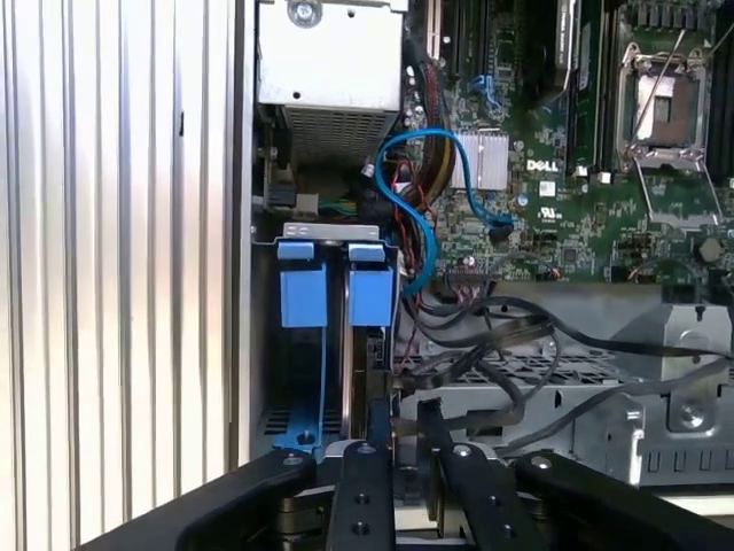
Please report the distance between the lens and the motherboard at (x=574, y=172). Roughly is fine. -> Looks like 35 cm.
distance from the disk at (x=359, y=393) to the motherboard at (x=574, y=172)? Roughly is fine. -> Close to 25 cm.
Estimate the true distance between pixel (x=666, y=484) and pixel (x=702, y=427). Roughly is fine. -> My estimate is 5 cm.
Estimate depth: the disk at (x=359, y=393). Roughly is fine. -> 22 cm, roughly.
